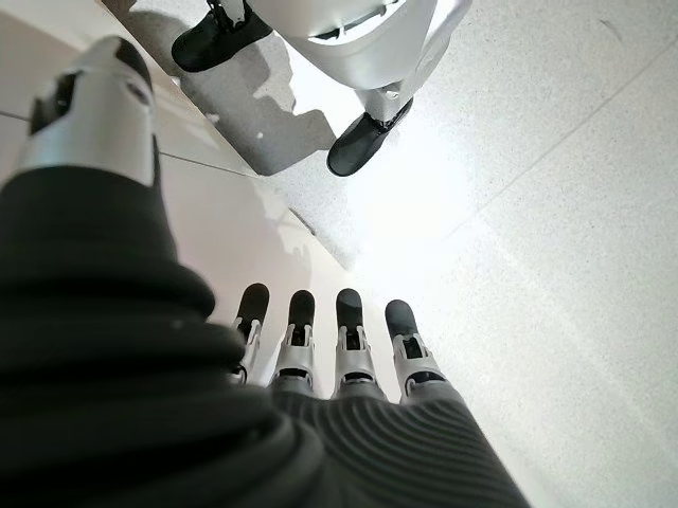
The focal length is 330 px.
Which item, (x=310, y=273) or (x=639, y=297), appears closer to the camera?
(x=310, y=273)

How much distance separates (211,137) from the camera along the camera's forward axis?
42.7 centimetres

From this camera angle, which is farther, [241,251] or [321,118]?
[321,118]

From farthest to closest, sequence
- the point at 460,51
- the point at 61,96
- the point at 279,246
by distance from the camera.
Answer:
the point at 460,51 → the point at 279,246 → the point at 61,96

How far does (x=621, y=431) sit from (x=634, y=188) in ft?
1.332

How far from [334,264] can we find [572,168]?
0.429 m

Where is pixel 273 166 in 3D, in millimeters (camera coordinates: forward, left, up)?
(574, 76, 117)

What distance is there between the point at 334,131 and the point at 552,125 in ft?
1.158

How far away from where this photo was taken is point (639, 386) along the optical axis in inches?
23.01

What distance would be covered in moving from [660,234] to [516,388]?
0.356 metres

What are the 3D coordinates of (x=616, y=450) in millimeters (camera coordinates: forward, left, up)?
(566, -496, -362)

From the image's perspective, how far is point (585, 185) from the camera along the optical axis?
0.567 metres

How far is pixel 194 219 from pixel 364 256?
0.417 metres

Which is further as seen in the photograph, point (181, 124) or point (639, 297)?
point (639, 297)

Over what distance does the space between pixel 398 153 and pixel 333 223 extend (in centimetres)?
16.2

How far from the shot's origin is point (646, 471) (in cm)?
56.5

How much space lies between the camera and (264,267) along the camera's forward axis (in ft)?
0.783

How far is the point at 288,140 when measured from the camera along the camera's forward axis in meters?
0.570

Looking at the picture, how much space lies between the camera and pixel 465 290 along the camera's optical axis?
1.912ft

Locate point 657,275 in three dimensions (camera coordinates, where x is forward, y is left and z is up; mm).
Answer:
(584, -580, -72)

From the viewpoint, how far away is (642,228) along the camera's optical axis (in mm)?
575

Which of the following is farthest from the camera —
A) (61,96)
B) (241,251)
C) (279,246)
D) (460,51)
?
(460,51)

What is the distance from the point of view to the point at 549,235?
578 millimetres
